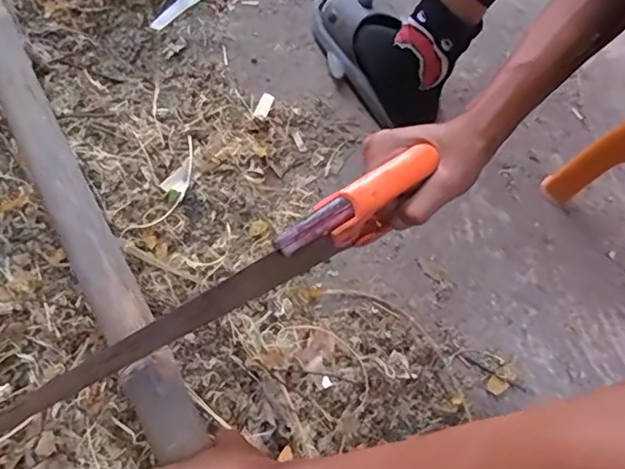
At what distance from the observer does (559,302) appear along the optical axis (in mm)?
749

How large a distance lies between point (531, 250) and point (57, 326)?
1.966 ft

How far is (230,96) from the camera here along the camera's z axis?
0.82 m

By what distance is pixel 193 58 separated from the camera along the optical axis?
33.48 inches

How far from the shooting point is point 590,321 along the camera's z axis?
29.21 inches

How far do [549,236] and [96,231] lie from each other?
0.59 meters

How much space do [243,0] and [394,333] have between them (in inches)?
23.94

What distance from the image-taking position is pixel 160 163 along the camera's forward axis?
707 millimetres

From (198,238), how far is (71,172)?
18.4 cm

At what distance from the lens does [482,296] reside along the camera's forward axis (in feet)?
2.41

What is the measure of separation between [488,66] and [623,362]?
48.1 cm

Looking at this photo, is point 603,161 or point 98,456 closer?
point 98,456

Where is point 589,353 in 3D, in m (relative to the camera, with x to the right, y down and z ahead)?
(0.335, 0.144, 0.720)

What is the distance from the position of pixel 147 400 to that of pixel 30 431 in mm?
118

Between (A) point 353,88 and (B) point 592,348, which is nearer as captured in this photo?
(B) point 592,348

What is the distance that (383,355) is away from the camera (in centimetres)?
67.8

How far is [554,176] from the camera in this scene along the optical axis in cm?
79.7

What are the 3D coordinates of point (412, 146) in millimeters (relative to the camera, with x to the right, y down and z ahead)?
(78, -71, 453)

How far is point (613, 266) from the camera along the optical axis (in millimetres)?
782

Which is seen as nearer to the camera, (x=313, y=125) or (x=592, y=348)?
(x=592, y=348)

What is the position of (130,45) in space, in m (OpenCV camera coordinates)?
(-0.285, -0.295, 0.836)

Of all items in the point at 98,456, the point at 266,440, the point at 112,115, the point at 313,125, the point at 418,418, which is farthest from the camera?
the point at 313,125

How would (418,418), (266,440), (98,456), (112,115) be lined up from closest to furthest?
(98,456), (266,440), (418,418), (112,115)
